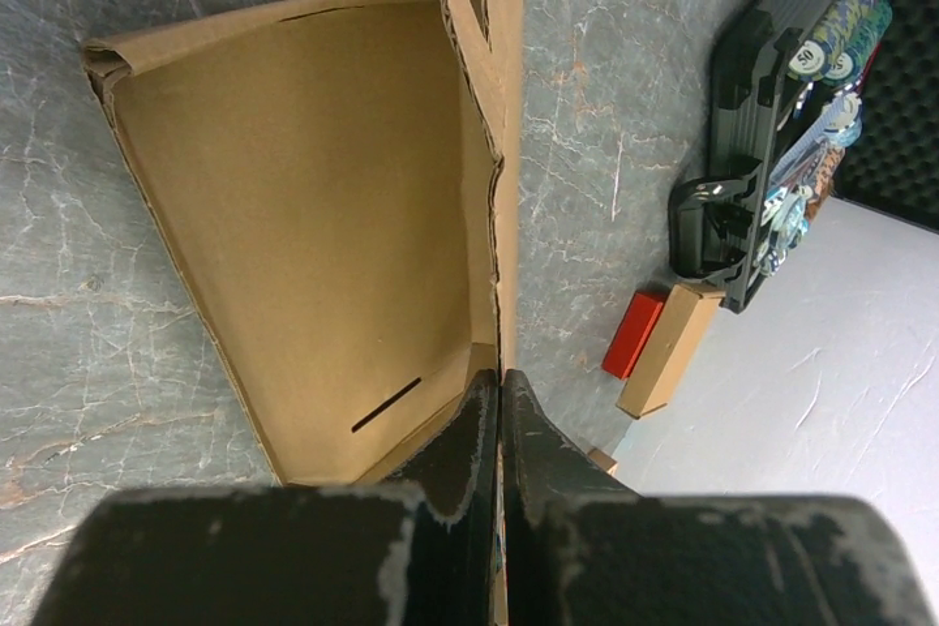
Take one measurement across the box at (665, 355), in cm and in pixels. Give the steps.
Real span ≈ 13.7 cm
Opposite edges: (635, 418), (701, 285)
Span in pixels = √((701 − 635)² + (418 − 285)²) = 148 px
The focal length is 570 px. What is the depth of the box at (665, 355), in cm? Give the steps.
Depth = focal length × real span ÷ span in pixels = 570 × 13.7 ÷ 148 = 52.8 cm
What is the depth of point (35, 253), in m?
0.16
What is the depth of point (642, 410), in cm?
52.6
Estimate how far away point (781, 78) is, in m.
0.38
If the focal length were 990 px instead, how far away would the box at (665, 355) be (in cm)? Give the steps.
Depth = focal length × real span ÷ span in pixels = 990 × 13.7 ÷ 148 = 91.6 cm
